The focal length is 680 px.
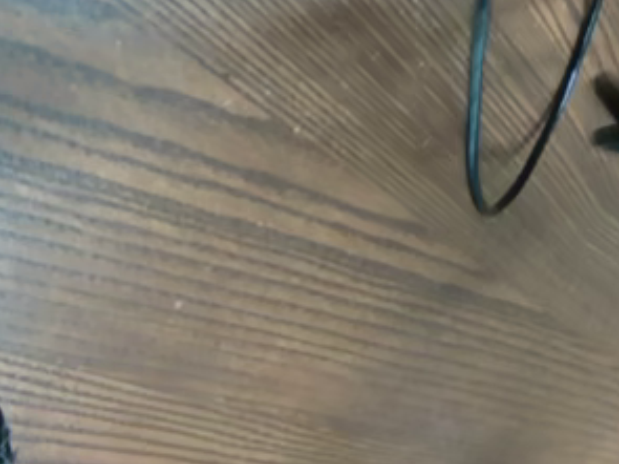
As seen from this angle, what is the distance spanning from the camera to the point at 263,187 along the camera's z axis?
26.8 cm

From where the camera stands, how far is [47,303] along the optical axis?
0.245 meters

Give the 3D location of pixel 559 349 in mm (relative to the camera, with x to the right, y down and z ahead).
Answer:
(174, 82, 468)

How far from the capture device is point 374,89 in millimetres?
271

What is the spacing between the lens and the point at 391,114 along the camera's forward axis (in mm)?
282

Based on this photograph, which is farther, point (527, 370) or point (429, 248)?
point (527, 370)

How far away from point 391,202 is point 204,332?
0.100 meters

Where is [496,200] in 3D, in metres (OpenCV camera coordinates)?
(0.097, -0.017, 0.349)

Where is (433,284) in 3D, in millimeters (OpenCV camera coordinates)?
(65, 27, 355)

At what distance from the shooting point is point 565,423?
0.535m

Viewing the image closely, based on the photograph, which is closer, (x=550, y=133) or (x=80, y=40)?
(x=80, y=40)

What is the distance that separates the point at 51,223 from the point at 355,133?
12.1cm

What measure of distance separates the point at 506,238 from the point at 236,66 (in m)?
0.200

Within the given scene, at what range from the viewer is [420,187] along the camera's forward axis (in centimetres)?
31.4

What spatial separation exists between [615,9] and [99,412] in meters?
0.301

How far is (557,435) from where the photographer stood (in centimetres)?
53.8

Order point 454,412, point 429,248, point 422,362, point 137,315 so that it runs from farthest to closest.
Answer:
point 454,412 > point 422,362 > point 429,248 > point 137,315

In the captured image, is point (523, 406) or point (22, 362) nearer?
point (22, 362)

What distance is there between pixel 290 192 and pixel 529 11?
135 mm

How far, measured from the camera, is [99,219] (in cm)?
23.9

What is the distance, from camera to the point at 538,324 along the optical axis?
437 mm

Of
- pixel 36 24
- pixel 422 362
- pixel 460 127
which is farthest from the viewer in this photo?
pixel 422 362

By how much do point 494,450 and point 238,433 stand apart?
23.8 cm
